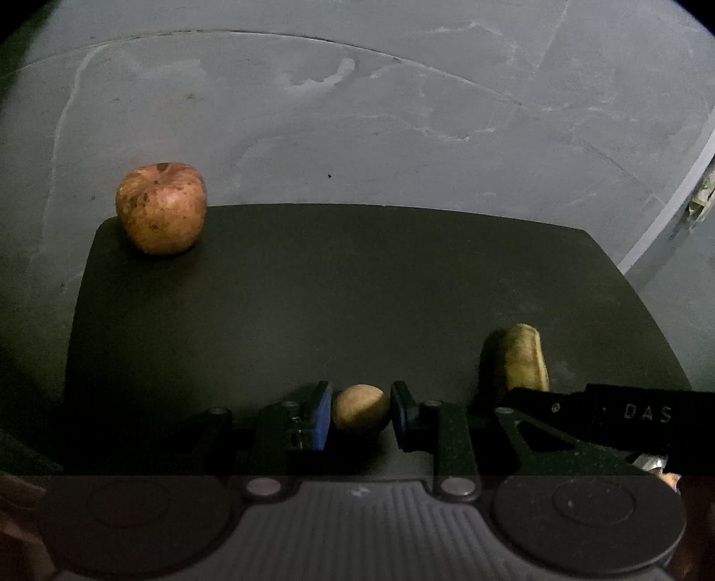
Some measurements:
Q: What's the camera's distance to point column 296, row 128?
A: 9 in
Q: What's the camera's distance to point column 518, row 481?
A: 2 in
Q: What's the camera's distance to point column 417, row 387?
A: 6 in
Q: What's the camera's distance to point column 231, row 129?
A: 8 in
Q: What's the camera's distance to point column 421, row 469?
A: 5 in
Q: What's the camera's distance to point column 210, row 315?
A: 6 in
